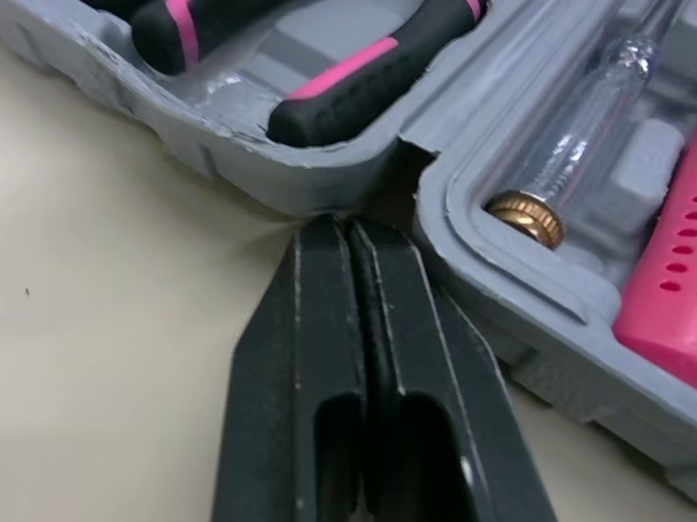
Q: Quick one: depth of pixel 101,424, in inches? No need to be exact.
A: I'd say 4 in.
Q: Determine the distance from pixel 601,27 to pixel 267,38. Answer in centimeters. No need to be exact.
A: I'd say 7 cm.
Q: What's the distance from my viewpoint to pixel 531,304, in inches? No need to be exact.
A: Pixel 531,304 sits about 3 in away.
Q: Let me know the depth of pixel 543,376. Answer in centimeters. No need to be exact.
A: I'd say 8 cm.
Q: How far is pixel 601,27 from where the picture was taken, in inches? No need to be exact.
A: Approximately 5 in.
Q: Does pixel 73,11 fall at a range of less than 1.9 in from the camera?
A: no
